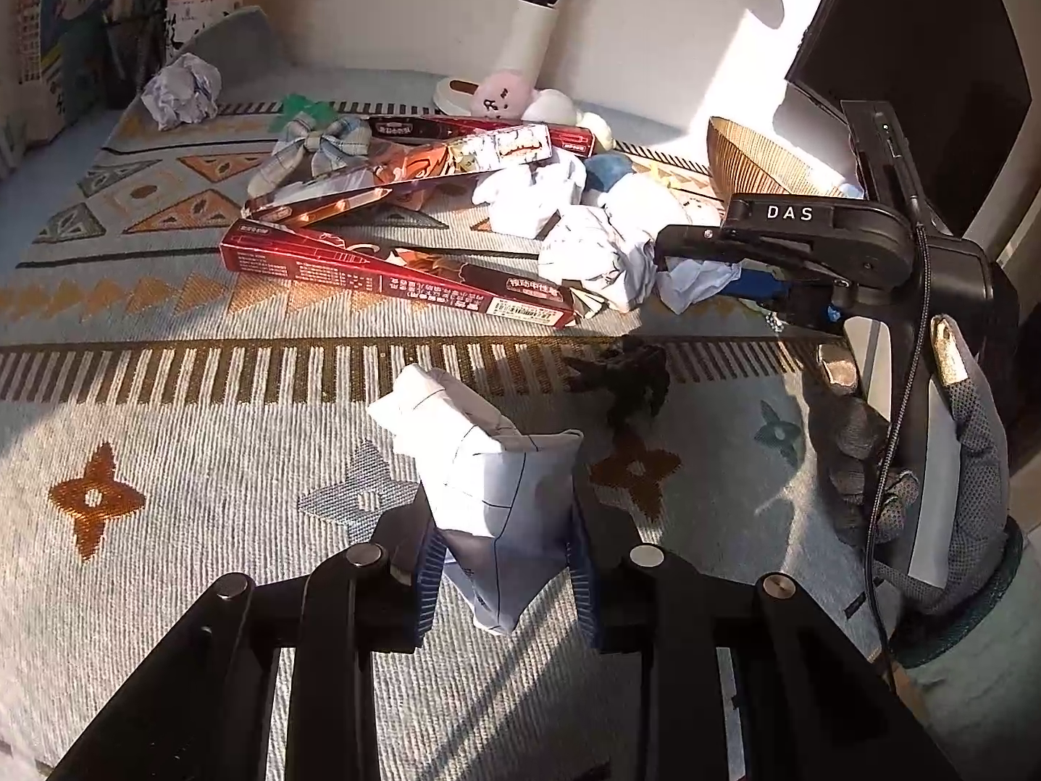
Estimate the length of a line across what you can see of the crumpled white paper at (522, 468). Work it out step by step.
True size ≈ 3.8 cm
Edges: (432, 514), (581, 439)
Size in pixels = √((581 − 432)² + (514 − 439)²) = 167 px
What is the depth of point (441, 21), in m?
0.366
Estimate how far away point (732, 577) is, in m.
0.140
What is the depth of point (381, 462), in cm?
13.9
